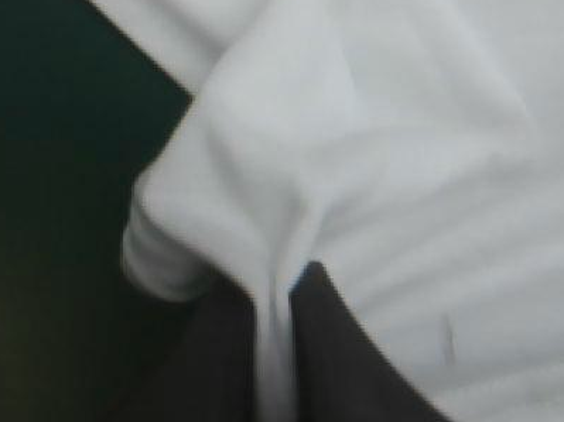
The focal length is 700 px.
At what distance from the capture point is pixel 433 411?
76 mm

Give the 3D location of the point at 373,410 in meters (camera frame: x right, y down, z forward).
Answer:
(0.010, 0.021, 0.077)

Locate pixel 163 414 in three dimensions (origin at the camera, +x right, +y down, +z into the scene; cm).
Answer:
(-1.2, 2.1, 7.6)

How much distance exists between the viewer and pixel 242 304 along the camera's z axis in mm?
101

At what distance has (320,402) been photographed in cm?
8.0

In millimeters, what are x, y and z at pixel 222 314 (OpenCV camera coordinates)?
(-8, 14, 98)

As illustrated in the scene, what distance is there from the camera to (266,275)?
118 millimetres

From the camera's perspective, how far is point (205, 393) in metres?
0.08

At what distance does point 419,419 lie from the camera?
7.6 cm

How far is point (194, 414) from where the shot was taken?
7.6 centimetres

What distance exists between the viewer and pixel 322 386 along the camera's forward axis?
0.08 meters

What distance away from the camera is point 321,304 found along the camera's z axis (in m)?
0.10
